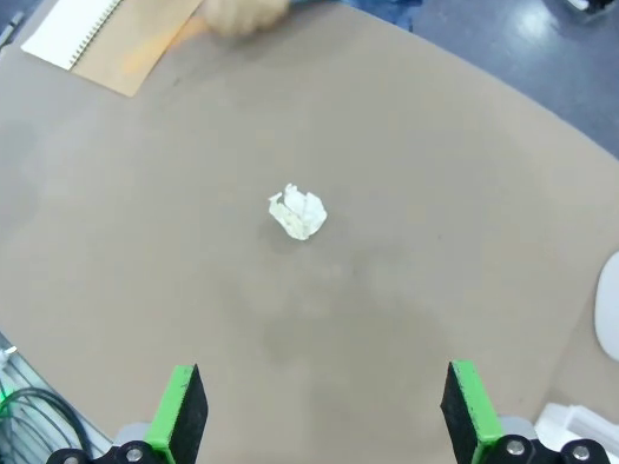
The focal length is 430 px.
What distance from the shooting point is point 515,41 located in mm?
1395

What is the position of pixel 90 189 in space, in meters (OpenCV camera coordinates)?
(-0.273, -0.056, 0.484)

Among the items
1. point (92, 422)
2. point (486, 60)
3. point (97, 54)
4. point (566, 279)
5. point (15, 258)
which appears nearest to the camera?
point (566, 279)

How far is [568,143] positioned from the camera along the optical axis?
0.427 m

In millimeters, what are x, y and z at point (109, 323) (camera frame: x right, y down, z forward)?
(-235, 104, 454)

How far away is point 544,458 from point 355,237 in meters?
0.359

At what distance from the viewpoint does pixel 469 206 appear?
0.429m

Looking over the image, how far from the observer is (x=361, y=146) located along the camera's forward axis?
452 mm

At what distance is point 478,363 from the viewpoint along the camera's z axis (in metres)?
0.402

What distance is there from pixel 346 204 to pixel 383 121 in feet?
0.335

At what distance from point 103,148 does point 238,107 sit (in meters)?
0.183

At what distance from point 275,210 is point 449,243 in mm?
181

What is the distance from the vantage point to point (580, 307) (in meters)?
0.396

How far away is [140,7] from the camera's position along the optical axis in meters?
0.522

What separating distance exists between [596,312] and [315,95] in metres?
0.397

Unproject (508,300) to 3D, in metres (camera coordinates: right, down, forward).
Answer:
(0.207, 0.071, 0.408)

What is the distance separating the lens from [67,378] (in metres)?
0.450

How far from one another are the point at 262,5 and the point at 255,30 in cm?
7.1

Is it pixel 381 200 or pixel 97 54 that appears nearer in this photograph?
pixel 381 200

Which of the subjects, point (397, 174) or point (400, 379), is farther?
point (397, 174)

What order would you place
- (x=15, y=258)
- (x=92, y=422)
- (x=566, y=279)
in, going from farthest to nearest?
(x=15, y=258)
(x=92, y=422)
(x=566, y=279)

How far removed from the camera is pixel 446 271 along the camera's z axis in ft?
1.382

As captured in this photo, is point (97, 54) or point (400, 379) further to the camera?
point (97, 54)
